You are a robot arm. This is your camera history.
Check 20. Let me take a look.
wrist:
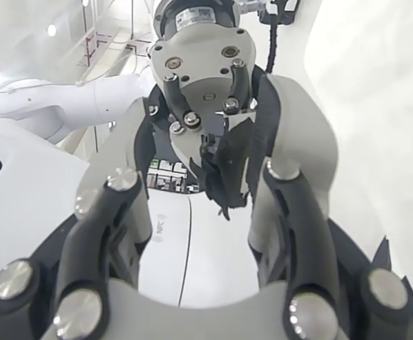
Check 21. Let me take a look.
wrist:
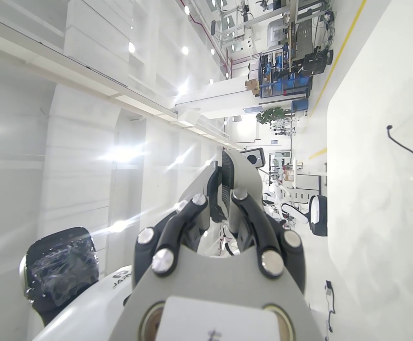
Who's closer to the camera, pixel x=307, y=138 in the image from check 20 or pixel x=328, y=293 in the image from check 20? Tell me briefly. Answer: Pixel x=328, y=293 in the image from check 20 is closer.
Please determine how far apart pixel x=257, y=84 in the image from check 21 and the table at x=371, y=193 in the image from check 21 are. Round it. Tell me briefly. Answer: About 4.95 meters apart.
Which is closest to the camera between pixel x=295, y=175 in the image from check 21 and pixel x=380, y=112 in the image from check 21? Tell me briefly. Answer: Pixel x=380, y=112 in the image from check 21, by the look of it.
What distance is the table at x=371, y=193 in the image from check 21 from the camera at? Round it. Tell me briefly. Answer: It's 0.28 meters away.
